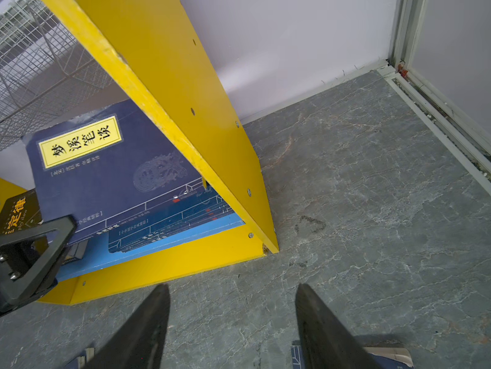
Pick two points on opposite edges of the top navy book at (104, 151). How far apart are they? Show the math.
Actual size ≈ 12.6 cm
Edge pixels: (90, 112), (129, 218)
Size in the image = sqrt((129 - 90)^2 + (218 - 112)^2) = 113 px
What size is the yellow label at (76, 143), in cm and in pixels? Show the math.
Actual size ≈ 9.6 cm
Edge pixels: (42, 156), (118, 128)
Size in the image = sqrt((118 - 42)^2 + (156 - 128)^2) = 81 px
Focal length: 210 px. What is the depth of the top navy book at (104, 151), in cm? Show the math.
Distance from the camera = focal length * actual size / size in the image = 210 * 12.6 / 113 = 23.4 cm
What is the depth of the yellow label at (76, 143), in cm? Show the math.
Distance from the camera = focal length * actual size / size in the image = 210 * 9.6 / 81 = 24.9 cm
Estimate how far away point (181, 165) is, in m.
0.23
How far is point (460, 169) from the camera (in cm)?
30.5
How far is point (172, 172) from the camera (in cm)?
22.8
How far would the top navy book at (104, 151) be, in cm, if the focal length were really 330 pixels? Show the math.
Distance from the camera = focal length * actual size / size in the image = 330 * 12.6 / 113 = 36.8 cm
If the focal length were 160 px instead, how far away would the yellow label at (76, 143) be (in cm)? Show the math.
Distance from the camera = focal length * actual size / size in the image = 160 * 9.6 / 81 = 19.0 cm
